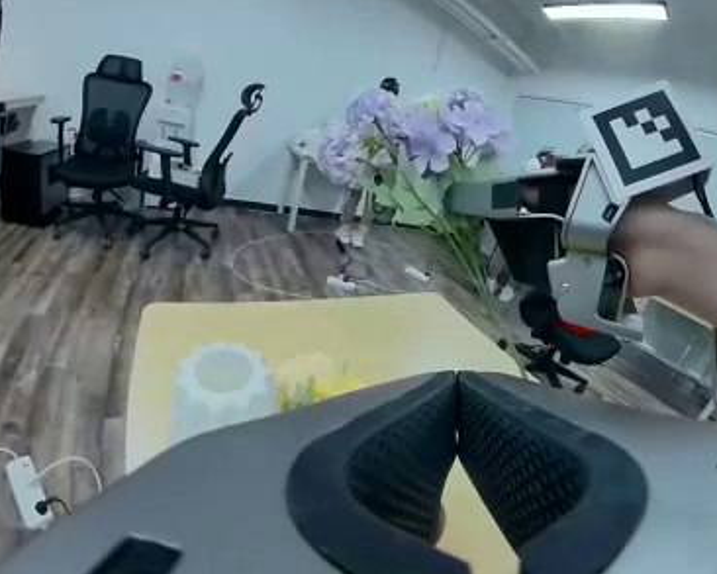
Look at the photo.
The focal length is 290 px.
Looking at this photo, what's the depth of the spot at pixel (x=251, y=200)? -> Roughly 3.34m.
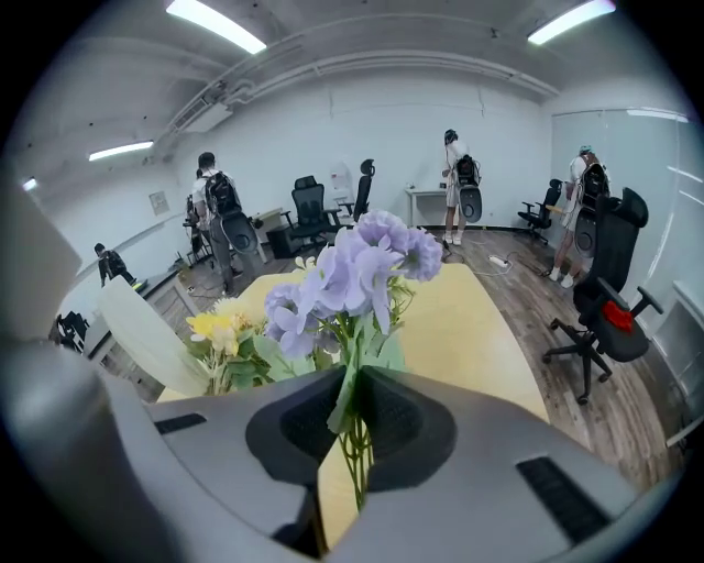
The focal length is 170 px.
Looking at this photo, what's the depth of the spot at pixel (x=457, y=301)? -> Roughly 0.31m.
